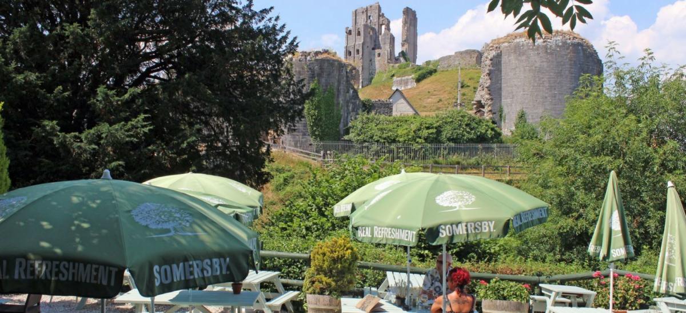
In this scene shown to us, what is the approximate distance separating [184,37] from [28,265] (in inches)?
580

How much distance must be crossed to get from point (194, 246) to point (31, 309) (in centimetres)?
302

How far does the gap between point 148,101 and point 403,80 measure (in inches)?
2289

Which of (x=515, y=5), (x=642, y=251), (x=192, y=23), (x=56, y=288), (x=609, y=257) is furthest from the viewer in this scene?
(x=192, y=23)

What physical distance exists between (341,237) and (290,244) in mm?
1886

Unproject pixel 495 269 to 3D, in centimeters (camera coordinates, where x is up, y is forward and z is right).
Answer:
(-168, 874, 227)

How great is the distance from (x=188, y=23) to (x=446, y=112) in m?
21.9

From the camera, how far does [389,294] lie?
735cm

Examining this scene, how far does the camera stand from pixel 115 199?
3.80 m

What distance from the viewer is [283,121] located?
18.8 metres

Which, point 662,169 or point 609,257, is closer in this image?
point 609,257

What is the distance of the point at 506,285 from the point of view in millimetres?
7695

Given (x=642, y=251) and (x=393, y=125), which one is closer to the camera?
(x=642, y=251)

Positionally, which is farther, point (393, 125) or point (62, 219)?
point (393, 125)

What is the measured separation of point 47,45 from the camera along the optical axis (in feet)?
50.0

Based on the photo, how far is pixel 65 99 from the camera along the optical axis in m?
15.1

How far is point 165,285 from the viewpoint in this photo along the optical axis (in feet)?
11.2

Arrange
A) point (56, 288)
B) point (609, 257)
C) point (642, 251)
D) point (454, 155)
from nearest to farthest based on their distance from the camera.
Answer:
1. point (56, 288)
2. point (609, 257)
3. point (642, 251)
4. point (454, 155)

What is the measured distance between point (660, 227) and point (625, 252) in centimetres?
873

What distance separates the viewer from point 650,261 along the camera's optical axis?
13297 mm

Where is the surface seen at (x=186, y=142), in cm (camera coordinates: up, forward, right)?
(37, 1555, -414)

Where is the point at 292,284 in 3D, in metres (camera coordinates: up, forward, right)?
(-1.89, 8.69, -0.75)

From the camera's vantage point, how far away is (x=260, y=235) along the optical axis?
12234mm
